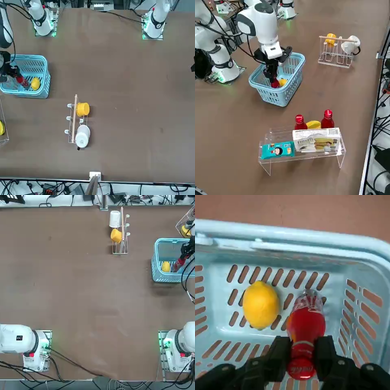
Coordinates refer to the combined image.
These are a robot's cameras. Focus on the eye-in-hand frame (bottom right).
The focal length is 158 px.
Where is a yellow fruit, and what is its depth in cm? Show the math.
Location: (260, 304)
Edge pixels: (249, 286), (272, 323)
Apparent size = √((272 - 249)² + (323 - 286)²) = 44 px
True size ≈ 7.5 cm
Depth = focal length × true size / apparent size = 158 × 7.5 / 44 = 26.9 cm
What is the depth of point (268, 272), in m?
0.301
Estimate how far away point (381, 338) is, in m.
0.160
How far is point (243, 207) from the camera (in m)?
0.272
